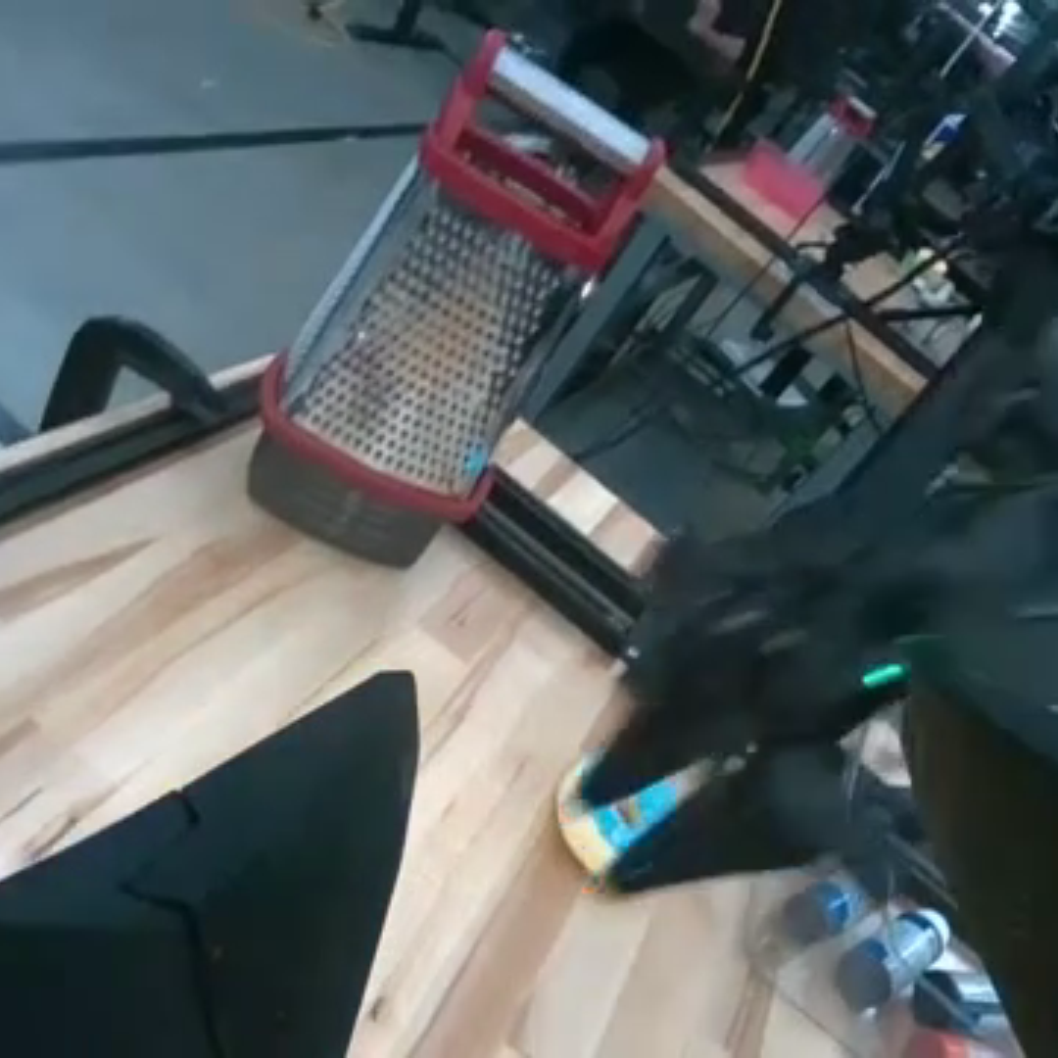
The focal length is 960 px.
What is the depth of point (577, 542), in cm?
75.2
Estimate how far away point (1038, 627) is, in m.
0.287
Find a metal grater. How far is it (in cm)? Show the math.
Pixel: (421, 336)
Opposite edges: (312, 534), (590, 101)
Apparent size = √((590 − 312)² + (534 − 101)²) = 515 px
Real size ≈ 30.6 cm
Depth = focal length × real size ÷ apparent size = 960 × 30.6 ÷ 515 = 57.0 cm
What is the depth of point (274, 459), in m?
0.590
